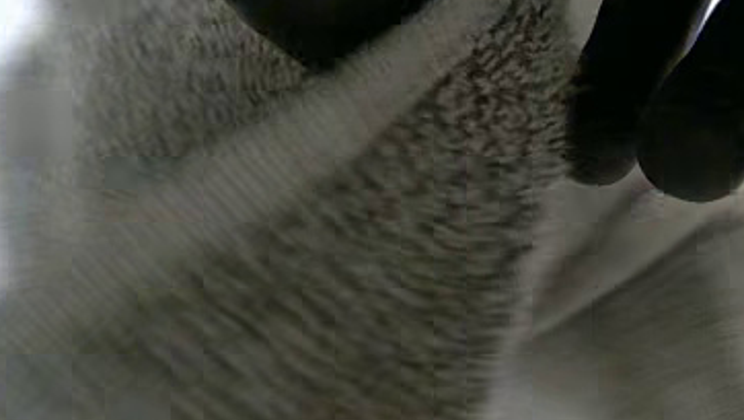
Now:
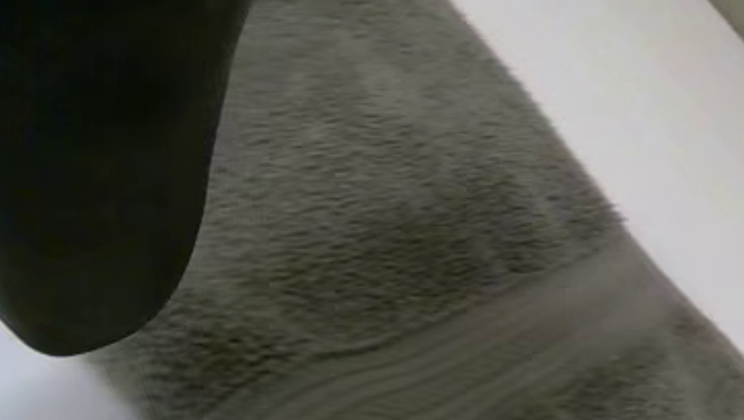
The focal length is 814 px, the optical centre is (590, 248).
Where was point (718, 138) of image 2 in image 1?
out of view
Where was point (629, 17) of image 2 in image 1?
out of view
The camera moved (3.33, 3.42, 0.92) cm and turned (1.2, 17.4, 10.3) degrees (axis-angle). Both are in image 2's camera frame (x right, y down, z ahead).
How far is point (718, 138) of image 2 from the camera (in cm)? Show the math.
In image 1: out of view, so can't triangulate
Depth by eye ≈ 49.9 cm
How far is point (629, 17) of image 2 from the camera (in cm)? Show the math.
In image 1: out of view, so can't triangulate
Depth by eye ≈ 52.5 cm
